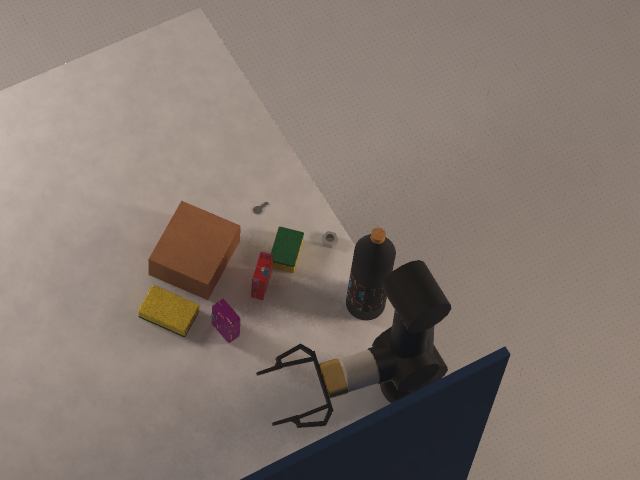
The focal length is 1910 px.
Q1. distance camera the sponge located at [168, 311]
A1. 13.6 feet

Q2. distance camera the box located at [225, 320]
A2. 13.4 feet

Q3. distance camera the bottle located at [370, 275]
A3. 13.2 feet

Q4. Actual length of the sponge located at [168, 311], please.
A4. 0.4 feet

